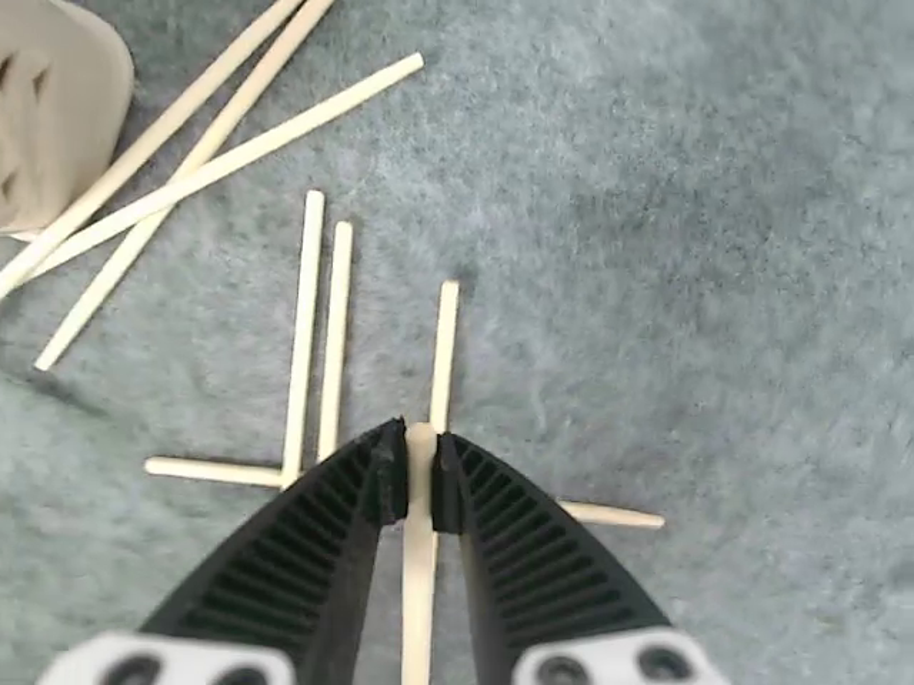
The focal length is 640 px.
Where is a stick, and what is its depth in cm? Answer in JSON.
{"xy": [243, 156], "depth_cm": 21.3}
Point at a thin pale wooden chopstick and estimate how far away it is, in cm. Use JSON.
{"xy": [337, 310], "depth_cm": 22.6}
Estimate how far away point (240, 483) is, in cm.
23.3
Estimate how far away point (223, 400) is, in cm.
22.7
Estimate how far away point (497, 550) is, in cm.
9.7
